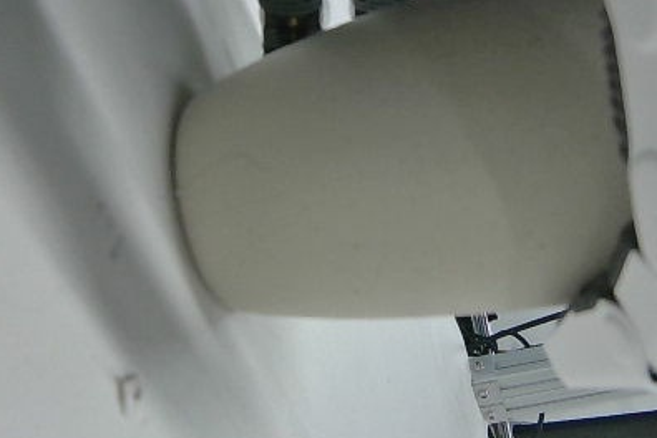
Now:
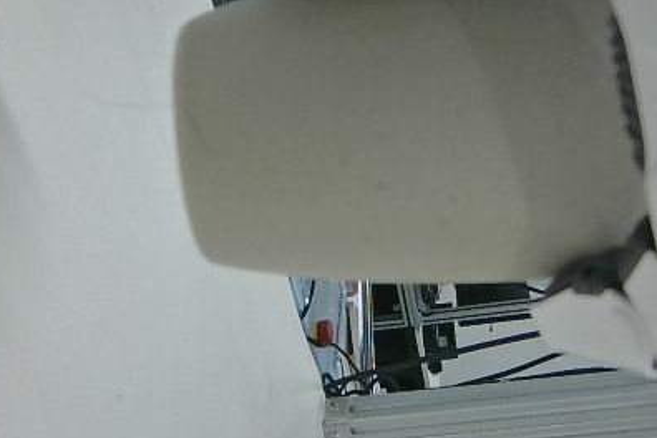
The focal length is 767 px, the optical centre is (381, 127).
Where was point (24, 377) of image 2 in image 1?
[349, 373]
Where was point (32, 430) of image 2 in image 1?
[362, 424]
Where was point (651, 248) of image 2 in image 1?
on the gripper
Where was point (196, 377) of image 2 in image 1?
[414, 352]
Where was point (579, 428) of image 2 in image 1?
out of view
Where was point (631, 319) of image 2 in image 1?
on the gripper
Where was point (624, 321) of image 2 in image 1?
on the gripper
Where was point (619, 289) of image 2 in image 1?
on the gripper
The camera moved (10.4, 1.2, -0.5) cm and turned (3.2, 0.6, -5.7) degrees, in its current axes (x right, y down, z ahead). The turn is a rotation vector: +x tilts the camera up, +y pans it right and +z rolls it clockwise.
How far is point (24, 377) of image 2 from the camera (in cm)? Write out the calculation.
In image 1: (349, 373)
Lens distortion: small
Without the rotation = (349, 373) rotated by (-3.2, -0.6, 5.7) degrees = (313, 416)
Parallax in x = 313 - 24 = 289 px
Pixels from centre = 313 - 381 = -68 px
Depth = (focal length · move right - pixels from centre · move ahead) / parallax = (767 · 10.4 - (-68) · (-0.5)) / 289 = (7976.8 - 34) / 289 = 7942.8 / 289 = 27.5 cm
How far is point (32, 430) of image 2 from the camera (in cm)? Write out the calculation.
In image 1: (362, 424)
Lens distortion: small
Without the rotation = (362, 424) rotated by (-3.2, -0.6, 5.7) degrees = (321, 471)
Parallax in x = 321 - 32 = 289 px
Pixels from centre = 321 - 381 = -60 px
Depth = (focal length · move right - pixels from centre · move ahead) / parallax = (767 · 10.4 - (-60) · (-0.5)) / 289 = (7976.8 - 30) / 289 = 7946.8 / 289 = 27.5 cm
